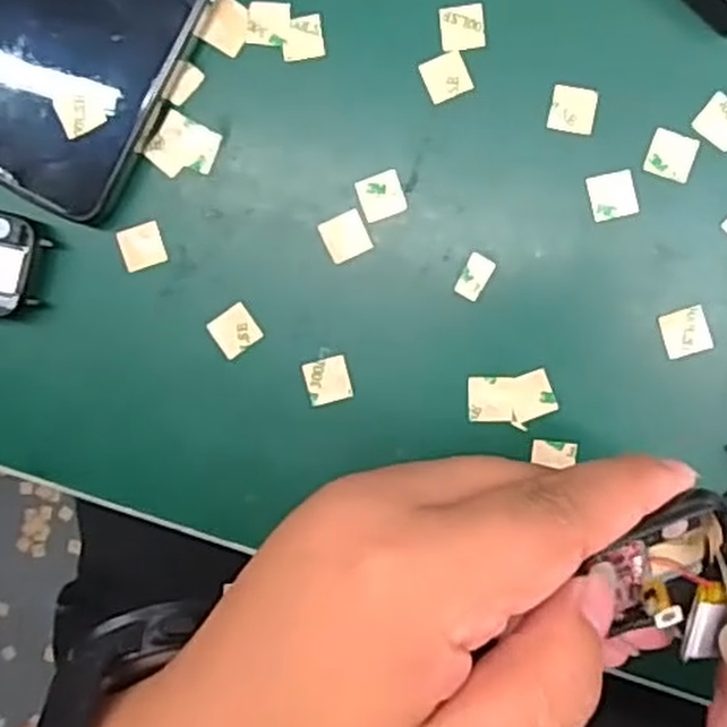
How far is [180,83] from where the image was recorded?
312mm

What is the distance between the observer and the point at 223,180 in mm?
316

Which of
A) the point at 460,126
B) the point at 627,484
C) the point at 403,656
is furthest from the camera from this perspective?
the point at 460,126

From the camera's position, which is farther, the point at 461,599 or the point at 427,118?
the point at 427,118

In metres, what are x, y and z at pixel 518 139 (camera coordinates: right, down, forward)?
(0.055, -0.079, 0.297)

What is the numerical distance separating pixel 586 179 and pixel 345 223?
8.6cm

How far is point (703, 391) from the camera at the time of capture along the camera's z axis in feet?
0.962

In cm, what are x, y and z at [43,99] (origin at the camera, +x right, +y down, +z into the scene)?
(-11.3, -9.5, 30.9)

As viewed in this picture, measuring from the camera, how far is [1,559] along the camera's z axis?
114.1cm

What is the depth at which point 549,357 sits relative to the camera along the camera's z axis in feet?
0.984

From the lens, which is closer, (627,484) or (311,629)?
(311,629)

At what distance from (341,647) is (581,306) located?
6.45 inches

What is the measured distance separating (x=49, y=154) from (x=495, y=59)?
0.164 meters

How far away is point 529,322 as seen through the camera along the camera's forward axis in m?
0.300

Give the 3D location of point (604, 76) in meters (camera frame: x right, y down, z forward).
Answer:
(0.084, -0.101, 0.290)

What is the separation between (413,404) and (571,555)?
12.4 centimetres

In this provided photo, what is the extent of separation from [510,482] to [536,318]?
111 millimetres

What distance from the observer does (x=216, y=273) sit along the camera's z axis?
0.318 m

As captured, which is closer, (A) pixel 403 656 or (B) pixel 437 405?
(A) pixel 403 656

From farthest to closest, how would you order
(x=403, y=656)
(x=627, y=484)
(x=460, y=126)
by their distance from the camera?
(x=460, y=126) → (x=627, y=484) → (x=403, y=656)

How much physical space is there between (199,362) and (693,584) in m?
0.184

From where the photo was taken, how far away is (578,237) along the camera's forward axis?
295mm

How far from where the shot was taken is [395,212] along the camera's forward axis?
1.001 feet
